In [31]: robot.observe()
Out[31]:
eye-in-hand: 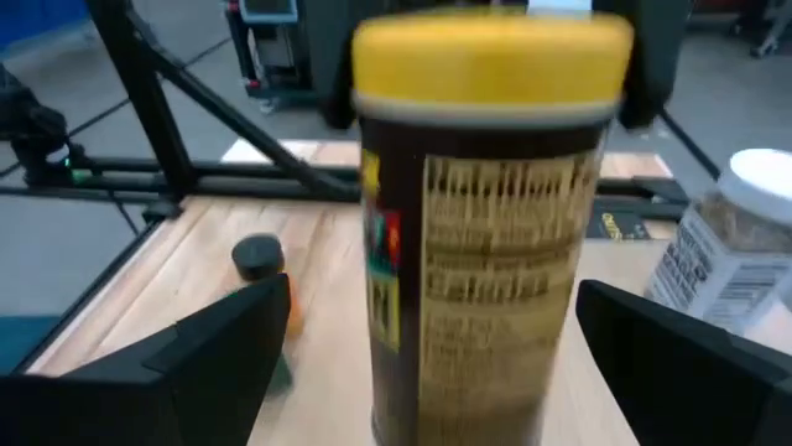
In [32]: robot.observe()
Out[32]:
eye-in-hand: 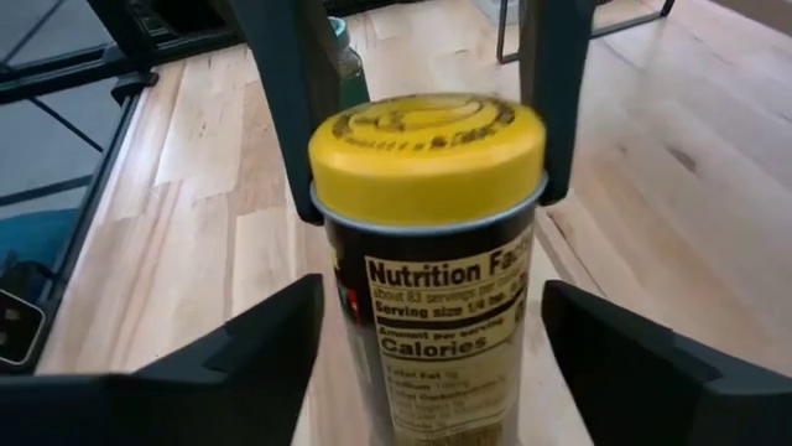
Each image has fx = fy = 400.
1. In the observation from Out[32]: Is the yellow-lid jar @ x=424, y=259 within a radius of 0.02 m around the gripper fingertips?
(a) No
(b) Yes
a
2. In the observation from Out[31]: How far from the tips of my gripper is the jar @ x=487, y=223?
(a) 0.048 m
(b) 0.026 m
a
